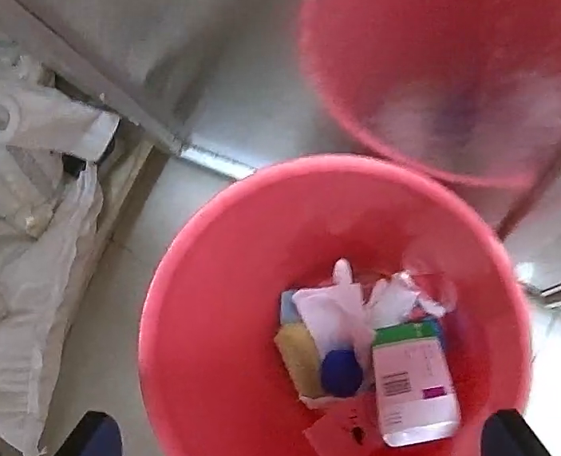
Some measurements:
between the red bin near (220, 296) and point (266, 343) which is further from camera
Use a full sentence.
Of the red bin near (220, 296) and point (266, 343), the more distant from the viewpoint is point (266, 343).
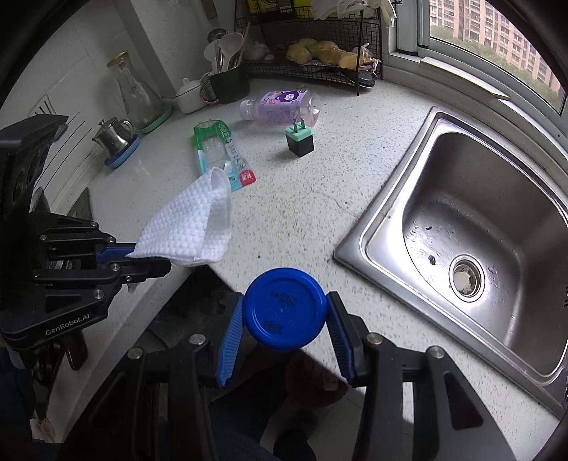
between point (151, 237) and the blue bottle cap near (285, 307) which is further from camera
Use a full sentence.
Of point (151, 237) and the blue bottle cap near (285, 307), the more distant from the viewpoint is point (151, 237).
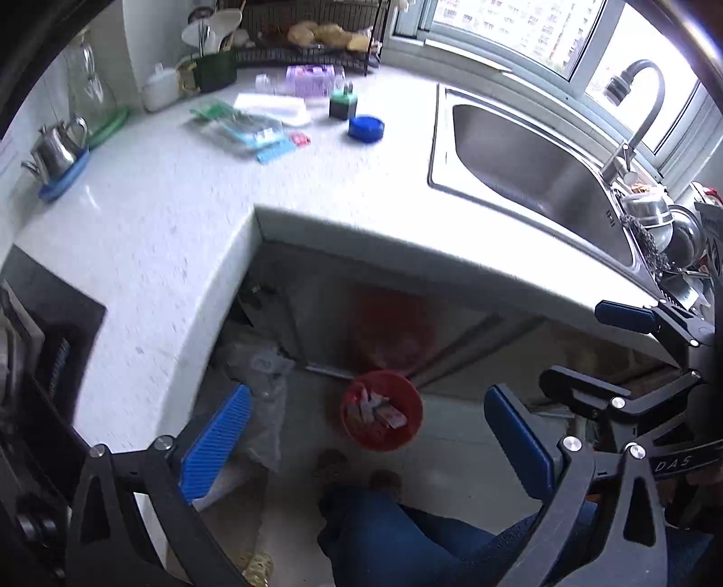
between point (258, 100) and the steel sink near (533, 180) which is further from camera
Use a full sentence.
Of point (258, 100) and the steel sink near (533, 180), the more distant from the viewpoint is the steel sink near (533, 180).
